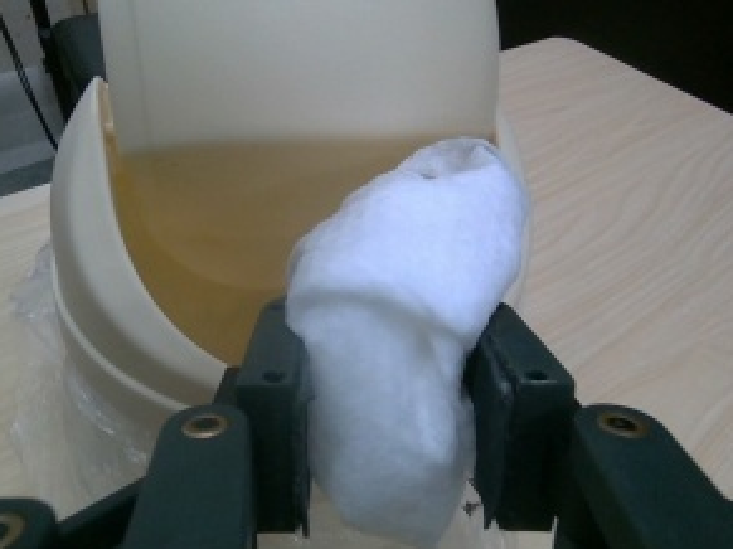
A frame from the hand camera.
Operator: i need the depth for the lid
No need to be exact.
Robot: 0.11 m
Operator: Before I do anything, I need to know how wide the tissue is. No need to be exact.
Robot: 0.03 m
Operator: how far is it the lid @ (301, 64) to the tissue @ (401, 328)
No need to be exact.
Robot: 0.06 m
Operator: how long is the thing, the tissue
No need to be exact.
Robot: 0.07 m
